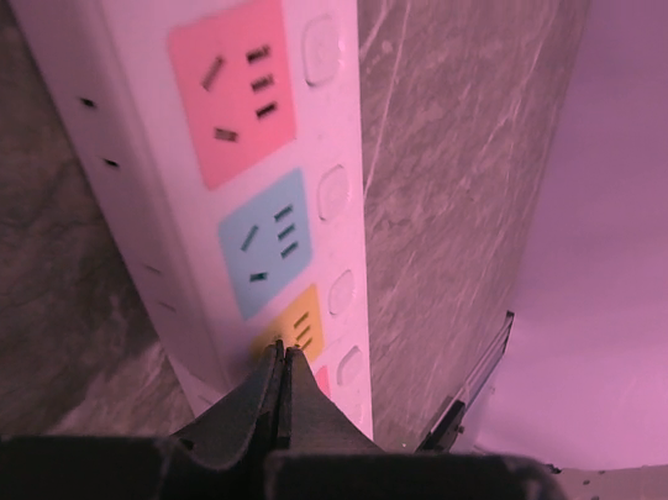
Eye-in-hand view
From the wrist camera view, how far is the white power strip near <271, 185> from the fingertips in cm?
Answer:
5.3 centimetres
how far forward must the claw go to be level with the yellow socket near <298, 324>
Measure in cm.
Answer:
1.4 centimetres
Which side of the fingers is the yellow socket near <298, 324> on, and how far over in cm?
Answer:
right by 0.3 centimetres
